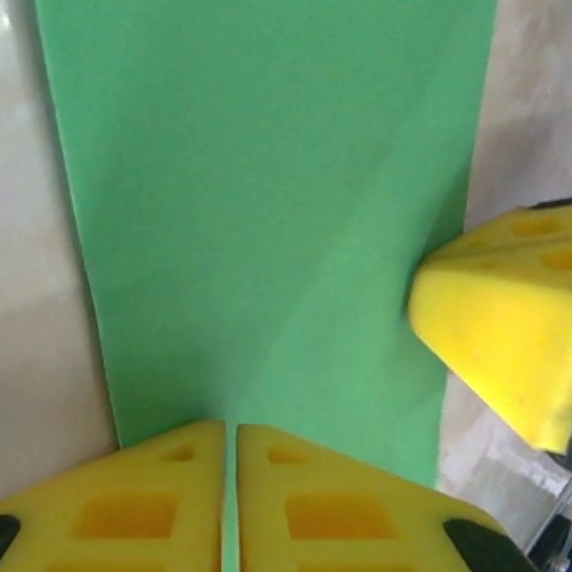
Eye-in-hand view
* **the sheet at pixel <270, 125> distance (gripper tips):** 0.049 meters
